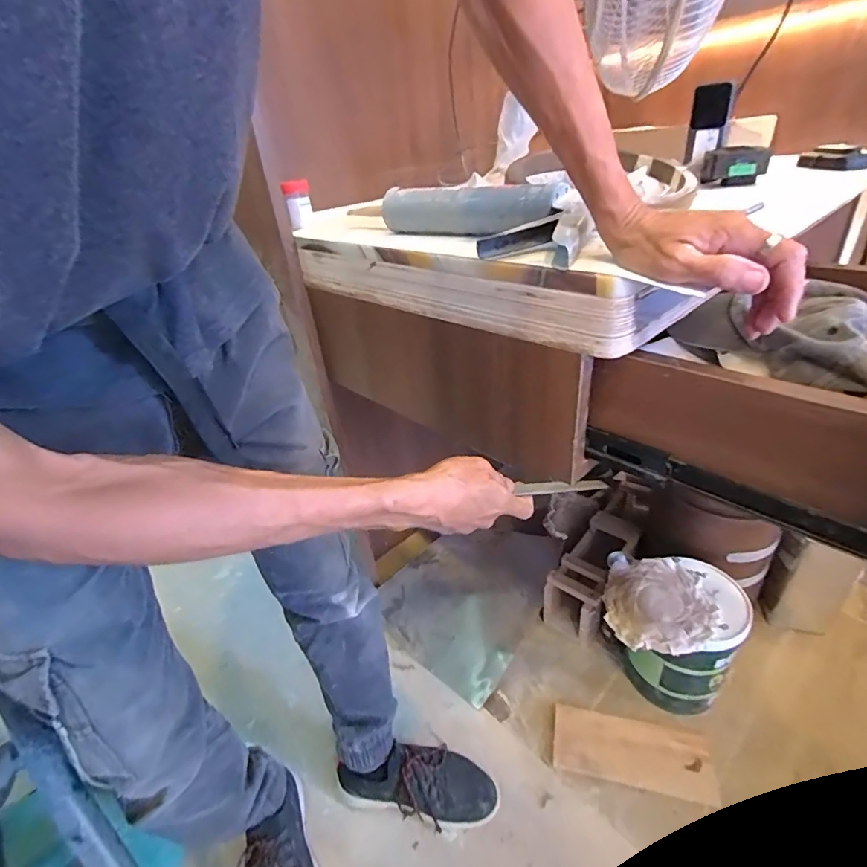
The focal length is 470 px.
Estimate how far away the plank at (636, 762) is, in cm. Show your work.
Edges: (553, 733), (715, 774)
Real size ~ 28.0 cm
Apparent size = sqrt((715 - 553)**2 + (774 - 733)**2) = 167 px
Depth = focal length * real size / apparent size = 470 * 28.0 / 167 = 78.8 cm
